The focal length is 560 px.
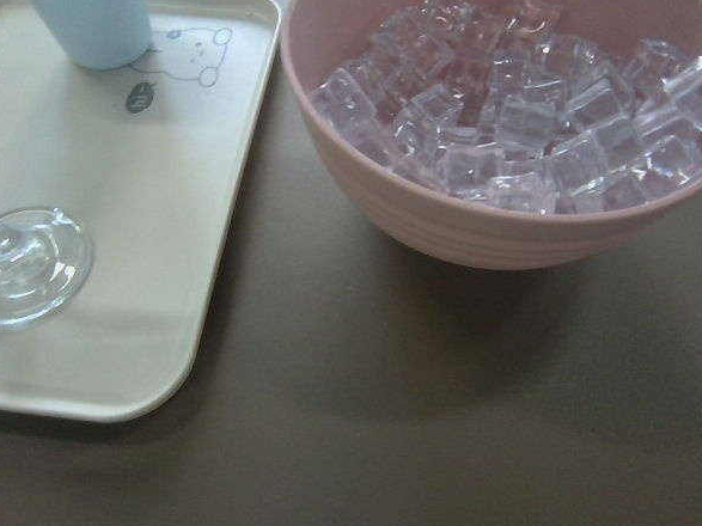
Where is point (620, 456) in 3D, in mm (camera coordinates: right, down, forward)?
(110, 79, 227)

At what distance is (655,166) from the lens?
0.224 metres

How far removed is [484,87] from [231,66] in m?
0.160

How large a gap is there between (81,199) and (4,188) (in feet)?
0.142

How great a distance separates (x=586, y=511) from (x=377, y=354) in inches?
4.01

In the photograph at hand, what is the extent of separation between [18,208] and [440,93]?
0.221m

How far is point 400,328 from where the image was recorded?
25.3cm

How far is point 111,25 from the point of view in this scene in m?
0.321

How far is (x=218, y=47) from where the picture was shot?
358 mm

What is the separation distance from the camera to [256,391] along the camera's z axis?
23.6cm

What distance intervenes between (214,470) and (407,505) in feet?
0.250

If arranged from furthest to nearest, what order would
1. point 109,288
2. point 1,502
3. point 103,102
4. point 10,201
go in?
point 103,102
point 10,201
point 109,288
point 1,502

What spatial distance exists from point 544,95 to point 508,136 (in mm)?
37

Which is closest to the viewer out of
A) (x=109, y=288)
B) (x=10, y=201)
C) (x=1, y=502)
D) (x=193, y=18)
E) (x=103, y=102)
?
(x=1, y=502)

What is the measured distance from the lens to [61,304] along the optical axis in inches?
10.07

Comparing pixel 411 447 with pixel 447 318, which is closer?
pixel 411 447

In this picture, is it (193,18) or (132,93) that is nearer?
(132,93)

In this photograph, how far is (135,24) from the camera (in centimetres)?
33.4

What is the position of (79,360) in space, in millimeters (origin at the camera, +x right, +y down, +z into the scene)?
(-118, 42, 242)

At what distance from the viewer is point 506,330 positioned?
0.253 meters

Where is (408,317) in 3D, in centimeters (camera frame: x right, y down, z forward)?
(2.6, 2.5, 25.6)

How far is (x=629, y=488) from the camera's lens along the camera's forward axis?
8.71 inches
